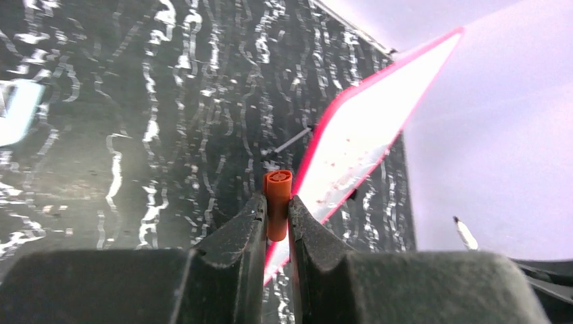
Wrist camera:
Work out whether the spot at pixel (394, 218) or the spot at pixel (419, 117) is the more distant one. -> the spot at pixel (419, 117)
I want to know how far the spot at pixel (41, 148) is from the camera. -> 26.6 cm
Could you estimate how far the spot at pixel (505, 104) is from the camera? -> 71.0 cm
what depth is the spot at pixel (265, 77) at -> 48.6 cm
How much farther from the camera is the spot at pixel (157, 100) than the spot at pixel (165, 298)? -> 32.0 cm
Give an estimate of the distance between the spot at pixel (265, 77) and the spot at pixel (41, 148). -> 32.1 cm
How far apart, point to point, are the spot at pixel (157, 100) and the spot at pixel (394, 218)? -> 61.9 cm
